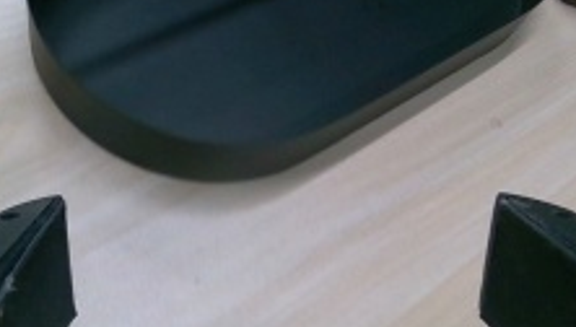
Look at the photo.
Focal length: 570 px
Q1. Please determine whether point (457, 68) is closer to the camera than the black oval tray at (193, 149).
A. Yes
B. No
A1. B. No

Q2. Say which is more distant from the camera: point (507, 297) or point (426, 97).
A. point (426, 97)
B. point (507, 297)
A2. A. point (426, 97)

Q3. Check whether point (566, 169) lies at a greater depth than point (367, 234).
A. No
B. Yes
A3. B. Yes

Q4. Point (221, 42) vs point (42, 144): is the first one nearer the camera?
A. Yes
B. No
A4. B. No

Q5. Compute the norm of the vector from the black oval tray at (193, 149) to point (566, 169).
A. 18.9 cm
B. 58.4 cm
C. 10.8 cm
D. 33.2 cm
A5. A. 18.9 cm

